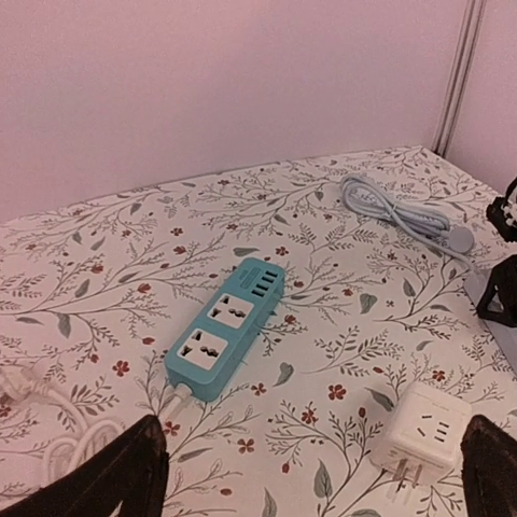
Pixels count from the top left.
Operator: Which horizontal direction in the image must a gripper holding the adapter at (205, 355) go to deliver it to the white plug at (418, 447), right or left?
Robot: right
Operator: In the camera's view, shifting the gripper which way, right or left, would widen the sideways gap to the white plug?
Robot: left
Operator: Were the photo printed and hung upside down on a wall, which of the adapter or the white plug would be seen nearer the ceiling?
Robot: the white plug
Operator: Measuring in pixels up from the bottom edge of the photo, is the adapter at a lesser height than the white plug?
Robot: no
